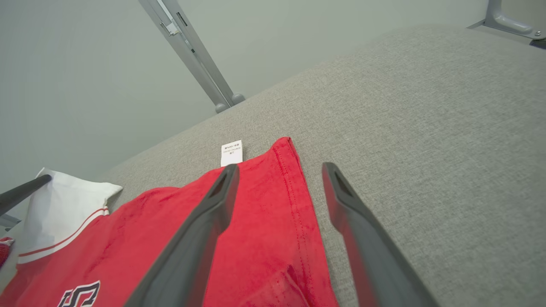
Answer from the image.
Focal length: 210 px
farther of point 400,206 and point 279,161 ... point 279,161
true distance point 55,291 to point 279,161 (m) ... 0.278
range to point 491,255 (m) ... 0.116
depth to point 72,94 (m) ... 0.523
straight-line distance point 471,134 to point 491,255 (m) ... 0.096
point 55,291 distance from lens (m) ... 0.209
depth to point 471,134 (m) ... 0.166
